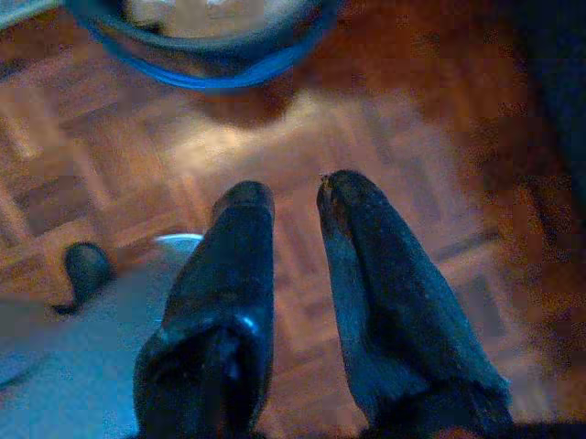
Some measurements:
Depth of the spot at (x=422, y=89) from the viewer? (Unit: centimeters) 62.2
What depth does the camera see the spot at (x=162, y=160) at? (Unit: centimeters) 62.1
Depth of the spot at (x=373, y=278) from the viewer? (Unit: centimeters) 6.1
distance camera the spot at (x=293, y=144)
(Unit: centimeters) 62.1
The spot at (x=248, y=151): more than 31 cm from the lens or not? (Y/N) Y
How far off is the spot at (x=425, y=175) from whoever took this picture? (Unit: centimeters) 64.3
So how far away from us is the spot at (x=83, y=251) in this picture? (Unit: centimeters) 63.4
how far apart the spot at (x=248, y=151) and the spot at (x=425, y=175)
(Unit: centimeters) 30.7
